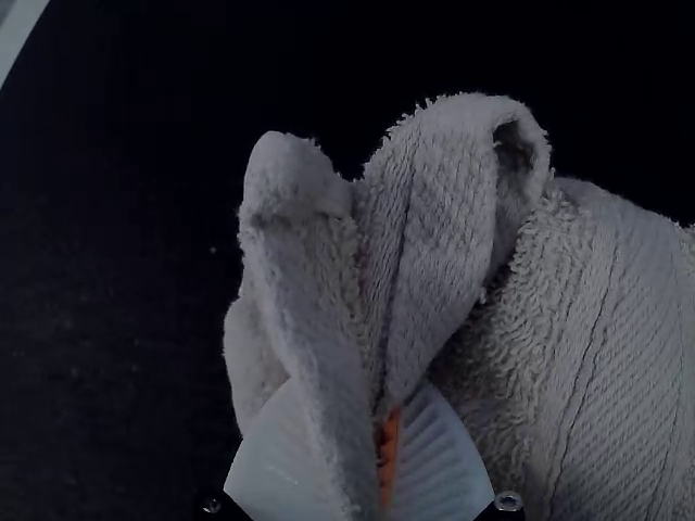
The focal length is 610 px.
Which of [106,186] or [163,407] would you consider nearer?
[163,407]

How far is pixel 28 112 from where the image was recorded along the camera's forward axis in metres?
0.325

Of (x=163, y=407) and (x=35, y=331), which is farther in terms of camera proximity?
(x=35, y=331)

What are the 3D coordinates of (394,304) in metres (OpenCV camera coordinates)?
(0.008, 0.007, 0.128)

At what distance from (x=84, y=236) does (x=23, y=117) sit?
154 millimetres

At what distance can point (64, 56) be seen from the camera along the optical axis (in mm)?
325

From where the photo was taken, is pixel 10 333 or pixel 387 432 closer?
pixel 387 432

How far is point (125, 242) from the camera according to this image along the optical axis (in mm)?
230

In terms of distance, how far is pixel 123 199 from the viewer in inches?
9.44

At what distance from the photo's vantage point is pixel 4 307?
0.270 m

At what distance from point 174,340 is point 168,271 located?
0.087 feet

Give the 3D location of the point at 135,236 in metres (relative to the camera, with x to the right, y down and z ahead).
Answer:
(-0.089, -0.014, 0.228)

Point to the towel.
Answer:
[434,207]

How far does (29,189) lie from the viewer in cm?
29.0

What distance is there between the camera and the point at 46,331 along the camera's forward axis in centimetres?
24.4

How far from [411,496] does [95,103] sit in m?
0.265

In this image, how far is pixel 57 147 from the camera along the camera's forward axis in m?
0.287

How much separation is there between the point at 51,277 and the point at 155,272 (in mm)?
79
